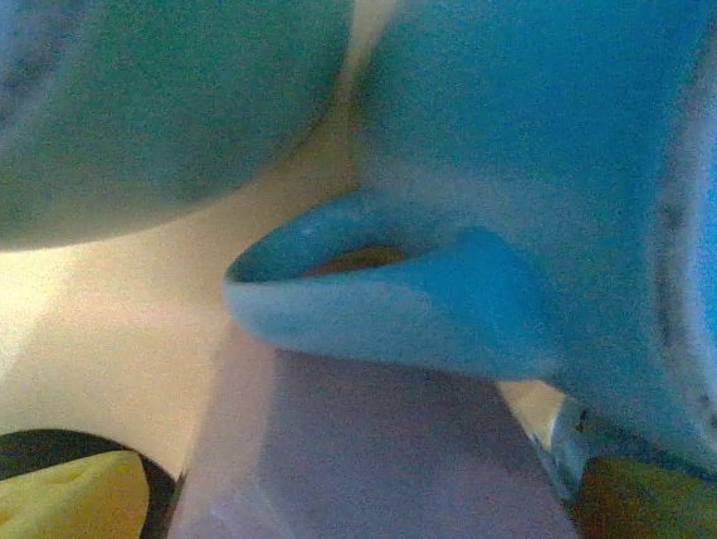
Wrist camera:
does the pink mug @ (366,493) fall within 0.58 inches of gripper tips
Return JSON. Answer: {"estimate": false}
